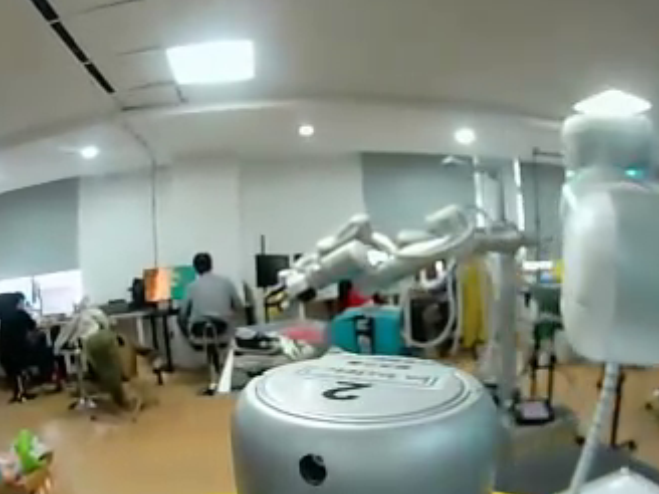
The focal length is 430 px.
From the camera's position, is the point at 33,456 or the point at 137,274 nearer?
the point at 33,456

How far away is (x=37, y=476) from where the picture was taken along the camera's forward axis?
5.427ft

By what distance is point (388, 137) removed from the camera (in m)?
4.710

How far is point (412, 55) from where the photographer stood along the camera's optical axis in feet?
9.764

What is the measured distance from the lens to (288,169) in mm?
4951

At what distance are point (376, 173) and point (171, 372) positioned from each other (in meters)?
3.333

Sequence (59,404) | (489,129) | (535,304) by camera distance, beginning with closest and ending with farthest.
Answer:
(535,304) < (59,404) < (489,129)

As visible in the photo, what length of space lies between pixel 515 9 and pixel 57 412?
473.6cm

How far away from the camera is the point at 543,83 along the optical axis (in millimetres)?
3250

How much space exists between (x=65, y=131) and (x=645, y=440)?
5.057 metres

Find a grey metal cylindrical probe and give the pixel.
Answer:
(364, 442)

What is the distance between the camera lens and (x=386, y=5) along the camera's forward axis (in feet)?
7.519

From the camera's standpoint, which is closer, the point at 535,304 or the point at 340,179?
the point at 535,304

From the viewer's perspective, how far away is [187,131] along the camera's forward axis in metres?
3.993

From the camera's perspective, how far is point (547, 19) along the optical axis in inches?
87.77

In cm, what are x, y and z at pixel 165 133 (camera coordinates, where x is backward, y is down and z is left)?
(-393.9, -116.8, 163.2)

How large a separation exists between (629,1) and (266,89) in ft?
9.394

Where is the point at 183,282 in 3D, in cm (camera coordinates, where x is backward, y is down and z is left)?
(-437.6, 33.7, 156.4)
